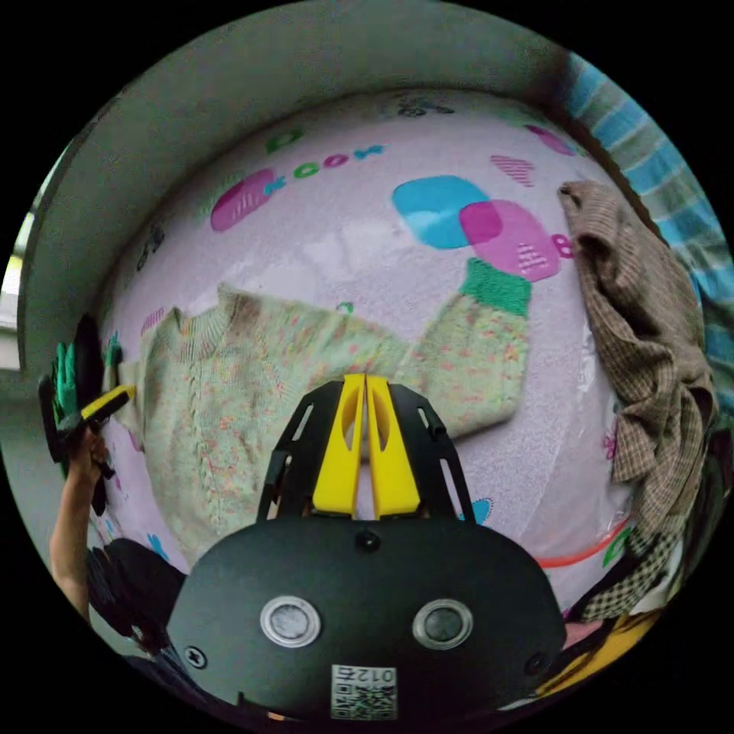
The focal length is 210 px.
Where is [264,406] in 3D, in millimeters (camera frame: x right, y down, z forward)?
(-103, 32, 201)

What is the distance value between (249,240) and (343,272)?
0.15 metres

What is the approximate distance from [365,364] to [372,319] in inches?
1.69

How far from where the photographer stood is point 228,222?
0.766ft

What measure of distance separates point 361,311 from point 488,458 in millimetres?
187

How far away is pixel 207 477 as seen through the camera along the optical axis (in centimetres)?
20.8

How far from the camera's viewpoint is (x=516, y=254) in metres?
0.18

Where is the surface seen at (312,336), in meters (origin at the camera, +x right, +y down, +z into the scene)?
(-0.053, -0.037, 0.202)

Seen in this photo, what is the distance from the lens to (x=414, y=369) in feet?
0.60

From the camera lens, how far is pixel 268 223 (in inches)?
8.71

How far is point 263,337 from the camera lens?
20.9 cm

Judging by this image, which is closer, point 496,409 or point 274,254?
point 496,409

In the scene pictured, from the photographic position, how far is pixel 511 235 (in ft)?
0.60

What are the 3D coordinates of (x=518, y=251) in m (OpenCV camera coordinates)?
(0.171, -0.138, 0.181)

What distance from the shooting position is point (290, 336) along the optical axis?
205 mm

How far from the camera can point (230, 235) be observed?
23.1cm

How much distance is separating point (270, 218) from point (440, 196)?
21.7 cm

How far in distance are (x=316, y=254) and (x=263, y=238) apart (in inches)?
3.42

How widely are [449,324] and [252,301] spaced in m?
0.20
